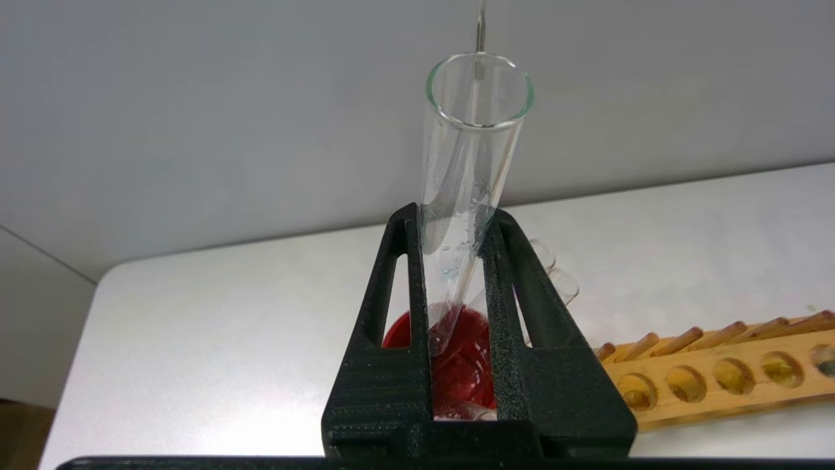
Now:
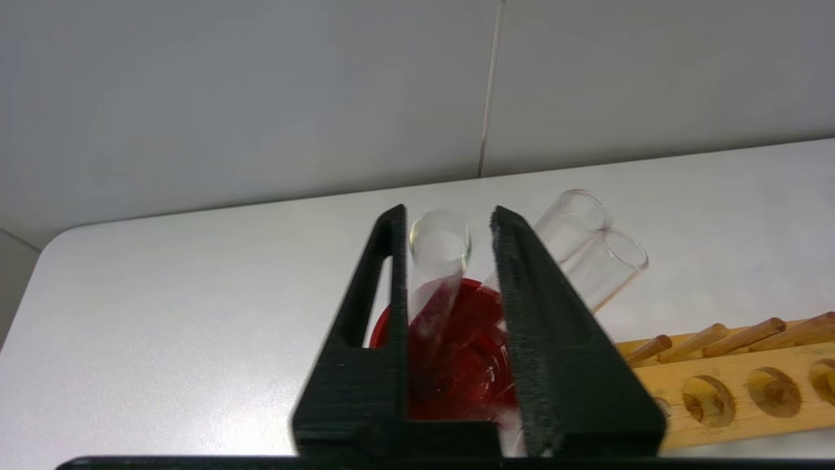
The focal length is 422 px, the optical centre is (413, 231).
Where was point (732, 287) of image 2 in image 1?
[680, 301]
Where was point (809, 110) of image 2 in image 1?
[743, 149]
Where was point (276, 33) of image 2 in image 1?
[300, 110]
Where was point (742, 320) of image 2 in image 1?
[686, 329]
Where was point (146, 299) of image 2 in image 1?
[189, 322]
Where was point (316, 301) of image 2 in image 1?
[332, 321]
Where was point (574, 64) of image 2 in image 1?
[540, 122]
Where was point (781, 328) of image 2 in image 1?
[699, 335]
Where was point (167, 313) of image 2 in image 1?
[208, 334]
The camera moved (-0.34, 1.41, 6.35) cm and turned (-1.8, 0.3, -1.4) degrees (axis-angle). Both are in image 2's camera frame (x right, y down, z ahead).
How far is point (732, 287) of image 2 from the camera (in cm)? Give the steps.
Match in image 1: (680, 301)
Lens distortion: small
With the camera's turn undone = (680, 301) rotated by (1.8, -0.3, 1.4) degrees = (674, 294)
Shift in x = 674 − 732 = -58 px
Pixels from centre = 674 − 413 = 261 px
Depth = (focal length × move right − pixels from centre × move ahead) / shift = (422 × (-0.34) − 261 × 6.35) / (-58) = (-143.48 − 1657.35) / (-58) = -1800.83 / (-58) = 31.0 cm
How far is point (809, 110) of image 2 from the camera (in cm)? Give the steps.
Match in image 1: (743, 149)
Lens distortion: small
With the camera's turn undone = (743, 149) rotated by (1.8, -0.3, 1.4) degrees = (744, 144)
Shift in x = 744 − 809 = -65 px
Pixels from centre = 744 − 413 = 331 px
Depth = (focal length × move right − pixels from centre × move ahead) / shift = (422 × (-0.34) − 331 × 6.35) / (-65) = (-143.48 − 2101.85) / (-65) = -2245.33 / (-65) = 34.5 cm
